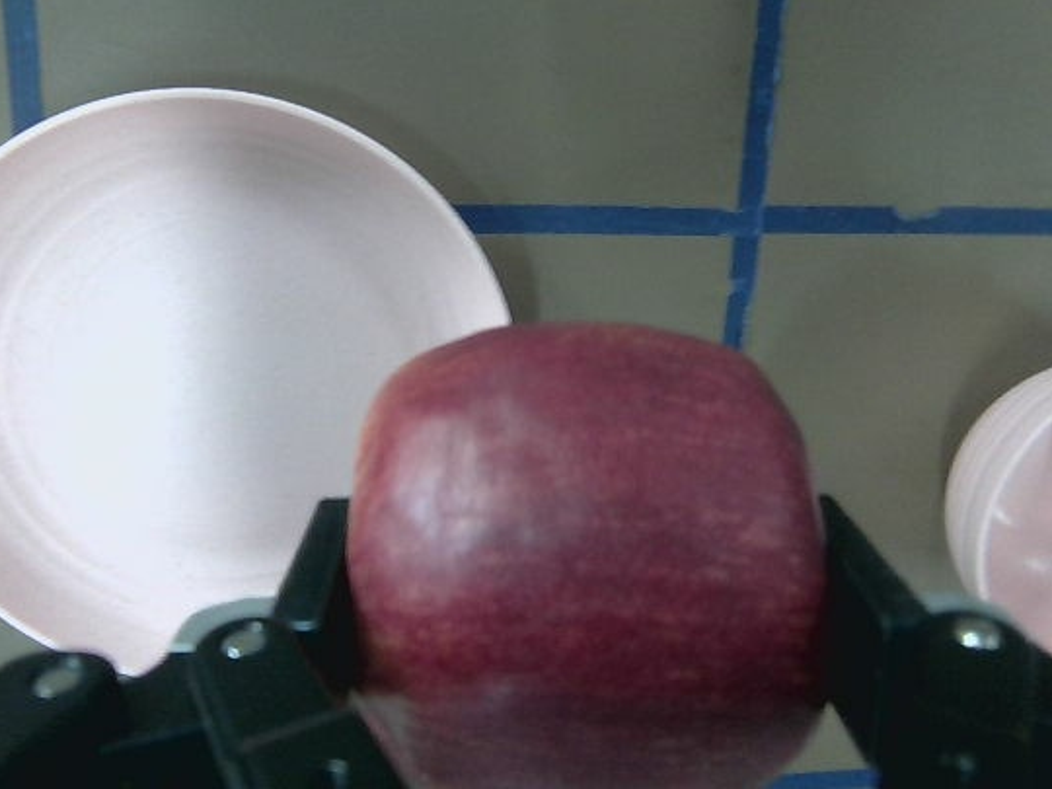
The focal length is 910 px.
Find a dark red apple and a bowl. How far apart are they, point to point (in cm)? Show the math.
Dark red apple: at (585, 550), depth: about 11.6 cm
Bowl: at (149, 320), depth: about 30.4 cm
Offset across the image: about 13.3 cm
Depth offset = 30.4 - 11.6 = 18.8 cm
Total distance = sqrt(offset across the image^2 + depth offset^2) = sqrt(13.3^2 + 18.8^2) = 23.0 cm
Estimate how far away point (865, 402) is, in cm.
34.6
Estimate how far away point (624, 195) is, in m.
0.316
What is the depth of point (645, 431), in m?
0.124
